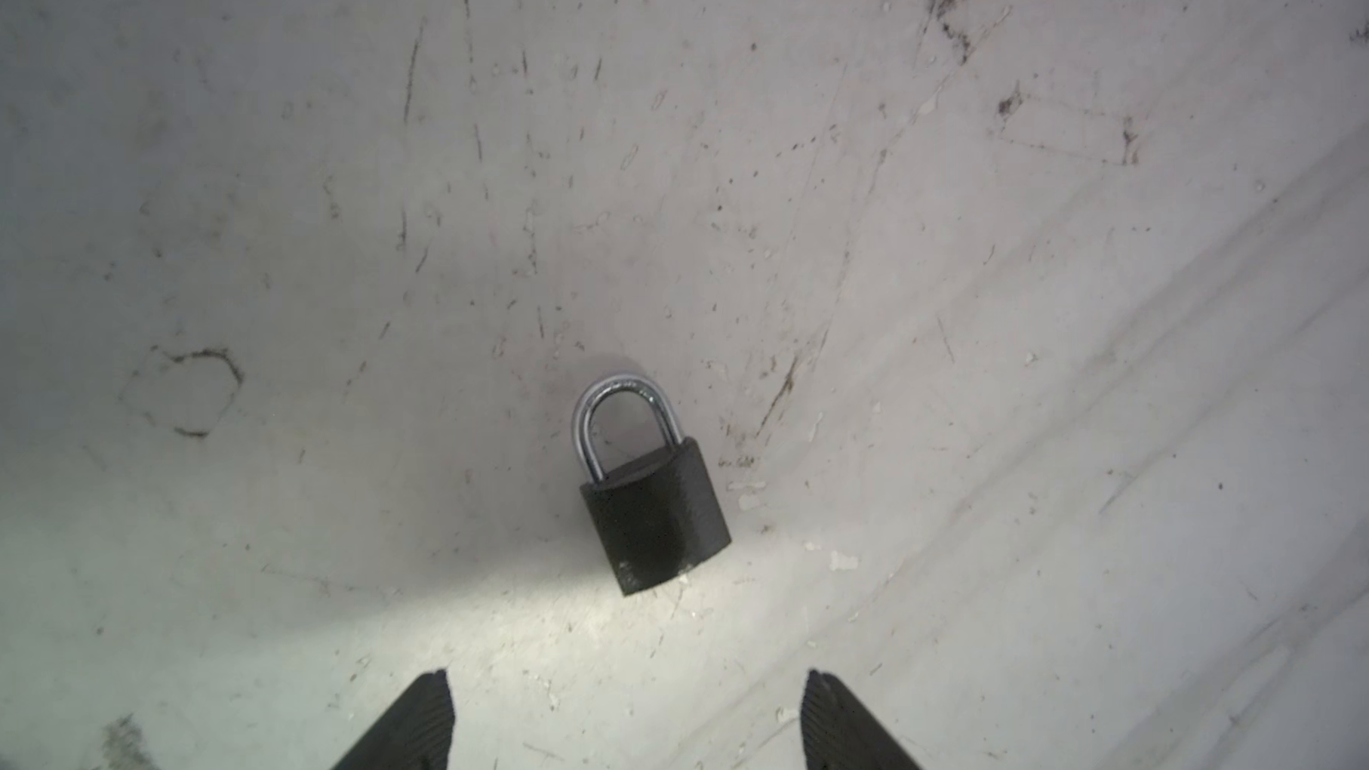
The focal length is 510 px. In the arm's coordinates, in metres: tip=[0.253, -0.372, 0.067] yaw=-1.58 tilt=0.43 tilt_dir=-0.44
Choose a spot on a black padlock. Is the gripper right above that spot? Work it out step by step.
Black padlock: at (653, 510)
Where the gripper would land: (595, 601)
Error right in the picture ≈ 0.013 m
Error up in the picture ≈ 0.026 m
Picture right, in the arm's axes = (cos(yaw), sin(yaw)) = (cos(-1.58), sin(-1.58)) = (-0.009, -1.000)
Picture up, in the arm's axes = (-sin(yaw), cos(yaw)) = (1.000, -0.009)
Move = error right × picture right + error up × picture up = 0.013 × (-0.009, -1.000) + 0.026 × (1.000, -0.009) = (0.026, -0.013) m
Target = tip + move = (0.253, -0.372) + (0.026, -0.013) = (0.279, -0.385) m
Length of the move = √(0.026² + (-0.013)²) = 0.029 m
Lined up (within 0.02 m)? 0.029 ≥ 0.02, so no
